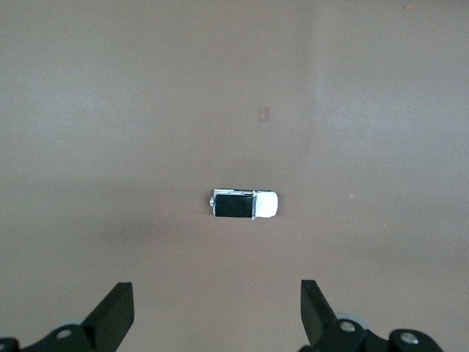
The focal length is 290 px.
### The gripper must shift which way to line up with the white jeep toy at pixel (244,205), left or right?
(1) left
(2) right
2

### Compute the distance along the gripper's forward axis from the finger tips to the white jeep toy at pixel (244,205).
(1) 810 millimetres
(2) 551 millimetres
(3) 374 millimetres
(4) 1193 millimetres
3

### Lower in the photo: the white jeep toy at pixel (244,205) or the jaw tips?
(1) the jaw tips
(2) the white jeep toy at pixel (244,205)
1

